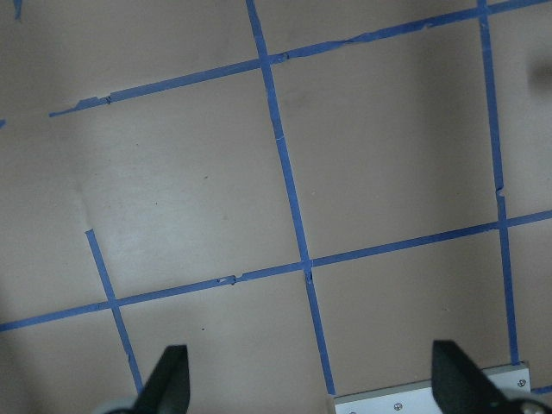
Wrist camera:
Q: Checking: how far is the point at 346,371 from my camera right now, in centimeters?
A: approx. 52.1 cm
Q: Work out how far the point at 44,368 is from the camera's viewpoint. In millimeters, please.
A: approx. 523 mm
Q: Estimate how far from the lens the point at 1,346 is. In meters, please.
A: approx. 0.516 m
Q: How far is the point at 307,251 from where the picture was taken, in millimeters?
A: approx. 485 mm
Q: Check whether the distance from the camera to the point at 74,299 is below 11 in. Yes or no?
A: no
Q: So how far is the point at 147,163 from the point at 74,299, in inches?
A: approx. 7.9 in
